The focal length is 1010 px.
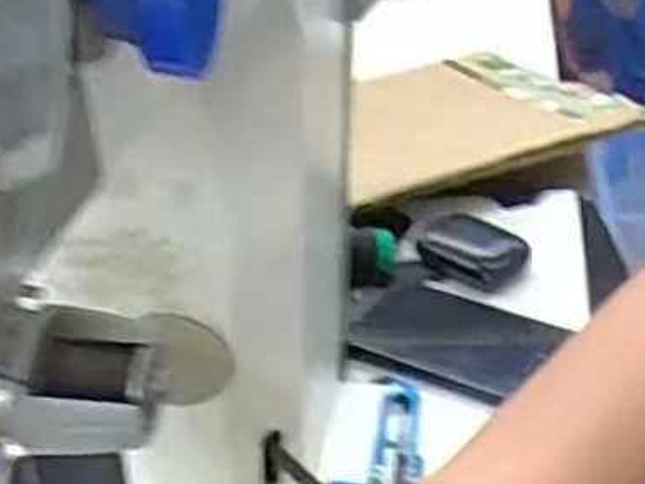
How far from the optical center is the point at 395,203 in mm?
765

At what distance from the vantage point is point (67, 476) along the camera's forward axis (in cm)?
32.5

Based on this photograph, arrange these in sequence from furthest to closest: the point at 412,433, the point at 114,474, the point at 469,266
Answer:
the point at 469,266
the point at 412,433
the point at 114,474

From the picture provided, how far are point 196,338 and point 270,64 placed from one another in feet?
0.423

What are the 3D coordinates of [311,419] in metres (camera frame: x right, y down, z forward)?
(-0.006, 0.105, 0.606)

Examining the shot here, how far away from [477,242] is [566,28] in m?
1.305

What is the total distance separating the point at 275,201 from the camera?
39.9cm

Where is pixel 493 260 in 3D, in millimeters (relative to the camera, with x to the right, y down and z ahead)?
(117, 12, 688)

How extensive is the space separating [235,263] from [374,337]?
26.6 cm

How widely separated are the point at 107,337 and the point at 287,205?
0.813ft

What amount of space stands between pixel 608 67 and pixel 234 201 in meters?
1.753

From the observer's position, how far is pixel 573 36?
1913 millimetres

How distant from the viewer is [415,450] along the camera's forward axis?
0.575 meters

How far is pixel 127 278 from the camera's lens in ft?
1.355

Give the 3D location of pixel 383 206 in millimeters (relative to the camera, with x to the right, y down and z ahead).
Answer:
(46, -26, 763)

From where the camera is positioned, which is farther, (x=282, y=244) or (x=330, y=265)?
(x=330, y=265)

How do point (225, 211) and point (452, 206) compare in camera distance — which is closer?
point (225, 211)

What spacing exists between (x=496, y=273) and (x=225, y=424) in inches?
11.03

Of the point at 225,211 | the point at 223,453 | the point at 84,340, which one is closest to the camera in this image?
the point at 84,340

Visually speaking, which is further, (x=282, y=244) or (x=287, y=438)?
(x=287, y=438)

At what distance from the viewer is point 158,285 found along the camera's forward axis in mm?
415

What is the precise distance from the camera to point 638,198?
4.155 ft

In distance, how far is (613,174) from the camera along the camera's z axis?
1228mm
